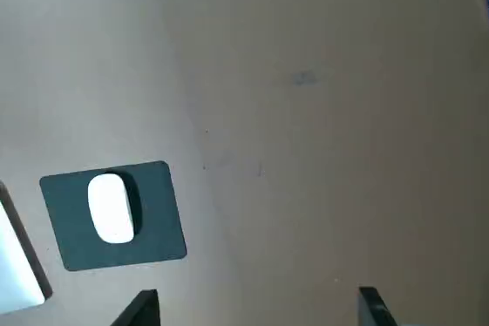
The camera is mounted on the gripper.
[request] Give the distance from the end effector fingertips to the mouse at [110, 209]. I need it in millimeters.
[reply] 440
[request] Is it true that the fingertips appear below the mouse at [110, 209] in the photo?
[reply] yes
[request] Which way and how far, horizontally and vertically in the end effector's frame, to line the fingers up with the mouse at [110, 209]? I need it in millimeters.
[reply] left by 254, down by 44
